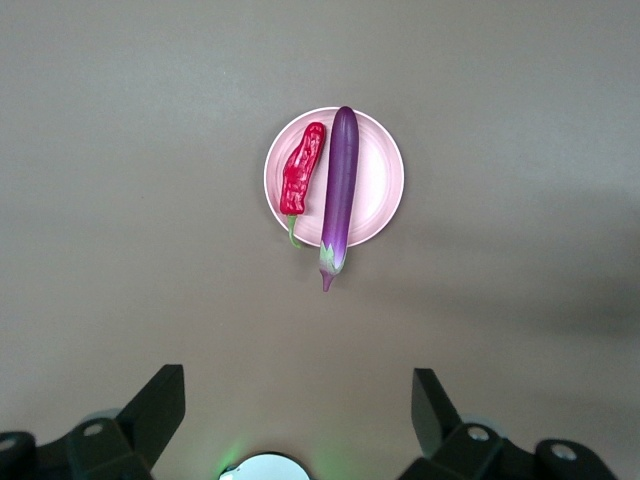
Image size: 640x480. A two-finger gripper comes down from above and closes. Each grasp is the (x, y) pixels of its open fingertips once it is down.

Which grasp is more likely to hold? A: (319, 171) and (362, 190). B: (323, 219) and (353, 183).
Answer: A

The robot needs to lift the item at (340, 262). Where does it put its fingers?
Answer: [[318, 200], [359, 204]]

